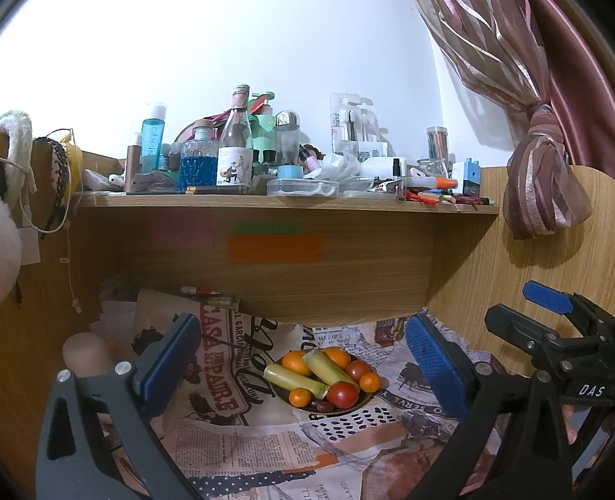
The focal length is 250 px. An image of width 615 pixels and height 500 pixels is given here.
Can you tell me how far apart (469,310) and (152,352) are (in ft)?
1.938

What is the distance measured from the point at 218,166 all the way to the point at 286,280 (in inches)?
12.24

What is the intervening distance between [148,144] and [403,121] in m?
0.585

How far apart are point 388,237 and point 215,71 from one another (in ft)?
1.903

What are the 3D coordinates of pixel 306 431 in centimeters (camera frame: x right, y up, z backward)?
(-0.1, -27.9, -30.9)

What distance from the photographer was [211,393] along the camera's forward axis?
366mm

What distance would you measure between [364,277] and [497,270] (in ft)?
1.038

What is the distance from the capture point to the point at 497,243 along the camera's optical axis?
1.299ft

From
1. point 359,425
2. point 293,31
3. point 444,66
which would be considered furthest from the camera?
point 444,66

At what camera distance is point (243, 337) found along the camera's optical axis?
1.436 ft

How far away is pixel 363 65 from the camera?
500mm

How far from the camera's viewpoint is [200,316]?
1.322 feet

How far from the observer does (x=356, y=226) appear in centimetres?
56.4

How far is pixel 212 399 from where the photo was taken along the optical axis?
35.1 centimetres

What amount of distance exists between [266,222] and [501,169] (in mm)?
511

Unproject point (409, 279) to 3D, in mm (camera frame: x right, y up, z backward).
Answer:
(270, -80, -621)

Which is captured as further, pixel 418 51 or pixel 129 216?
pixel 418 51

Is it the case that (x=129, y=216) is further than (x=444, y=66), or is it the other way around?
(x=444, y=66)

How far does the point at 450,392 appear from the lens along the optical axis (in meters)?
0.067

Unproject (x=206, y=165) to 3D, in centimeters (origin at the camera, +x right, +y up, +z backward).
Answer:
(-14.2, 11.8, -31.5)

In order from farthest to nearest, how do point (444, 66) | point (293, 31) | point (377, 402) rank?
point (444, 66), point (293, 31), point (377, 402)

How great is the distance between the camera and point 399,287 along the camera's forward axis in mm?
620

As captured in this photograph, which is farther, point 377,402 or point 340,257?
point 340,257
